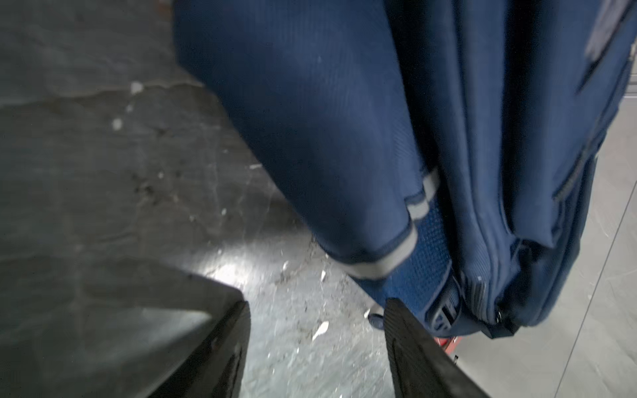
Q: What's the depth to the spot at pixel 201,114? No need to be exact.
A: It's 7 cm away.
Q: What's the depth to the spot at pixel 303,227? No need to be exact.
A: It's 10 cm away.
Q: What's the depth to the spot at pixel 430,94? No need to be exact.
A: It's 8 cm away.
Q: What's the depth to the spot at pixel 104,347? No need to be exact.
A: It's 6 cm away.
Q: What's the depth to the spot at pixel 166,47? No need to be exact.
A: It's 6 cm away.
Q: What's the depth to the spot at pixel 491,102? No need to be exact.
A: It's 8 cm away.
